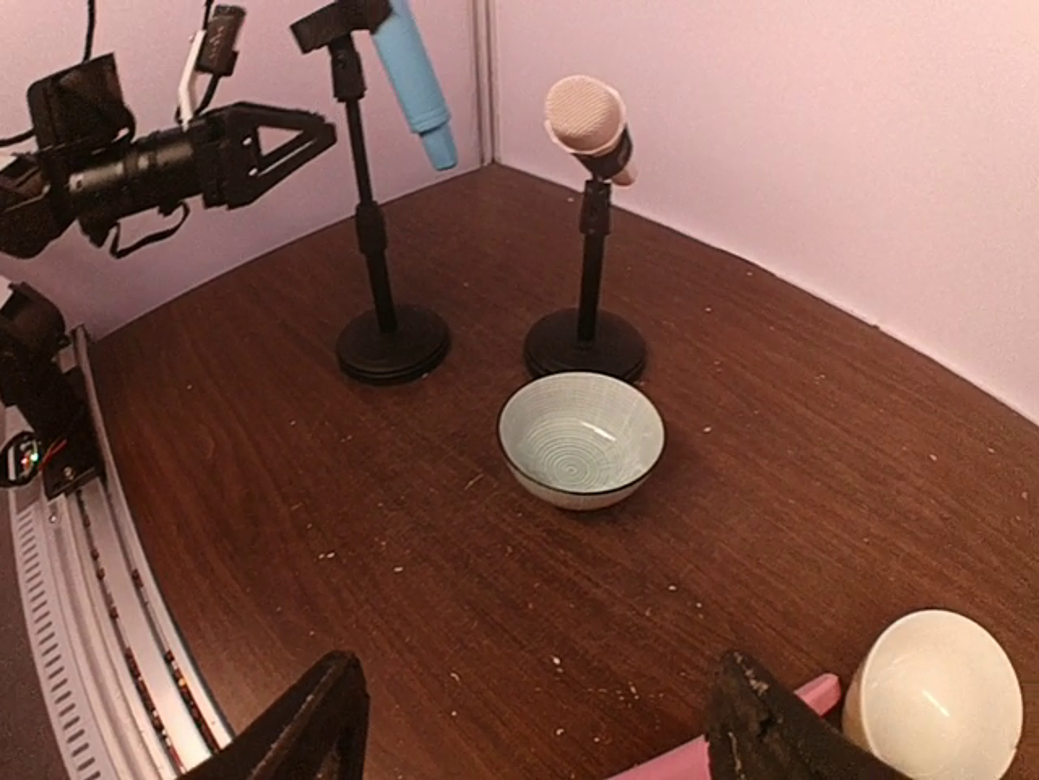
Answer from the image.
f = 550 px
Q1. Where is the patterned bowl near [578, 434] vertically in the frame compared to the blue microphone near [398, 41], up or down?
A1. down

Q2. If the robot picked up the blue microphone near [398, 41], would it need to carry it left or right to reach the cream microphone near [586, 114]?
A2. right

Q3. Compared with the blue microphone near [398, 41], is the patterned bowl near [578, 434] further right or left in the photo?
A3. right

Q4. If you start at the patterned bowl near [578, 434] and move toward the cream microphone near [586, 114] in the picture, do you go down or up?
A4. up

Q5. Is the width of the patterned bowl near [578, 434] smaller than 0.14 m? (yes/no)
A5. yes

